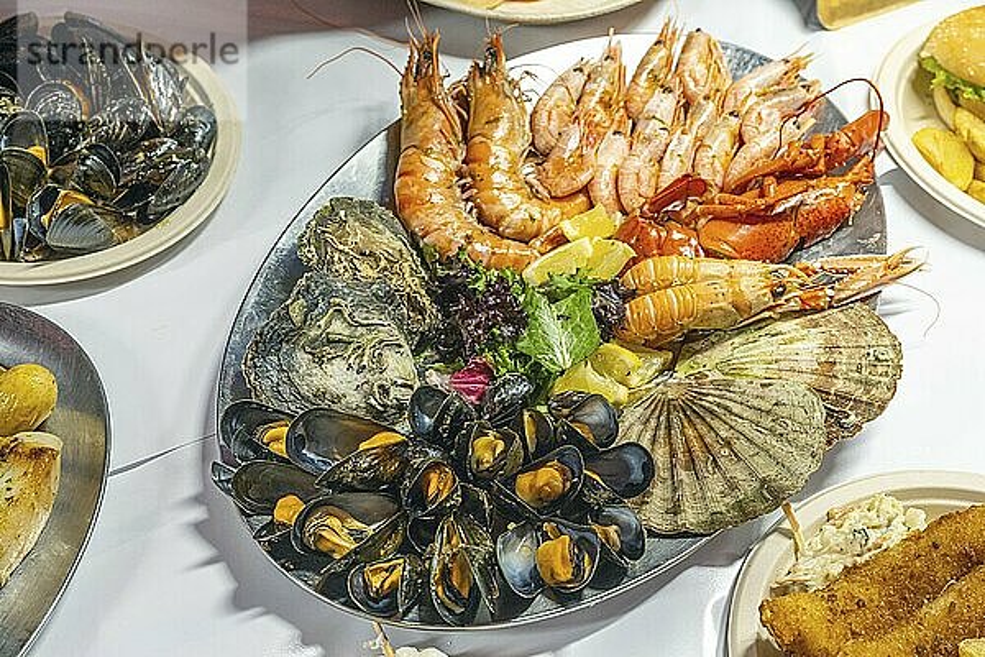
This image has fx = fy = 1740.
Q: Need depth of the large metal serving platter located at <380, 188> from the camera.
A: 110.2 cm.
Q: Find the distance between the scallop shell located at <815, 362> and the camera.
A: 97.4 cm.
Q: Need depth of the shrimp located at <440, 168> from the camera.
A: 108.5 cm.
